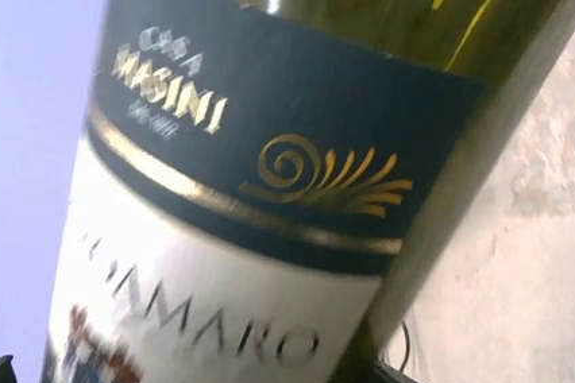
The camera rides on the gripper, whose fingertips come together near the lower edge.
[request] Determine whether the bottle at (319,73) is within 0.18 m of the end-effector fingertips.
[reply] Yes.
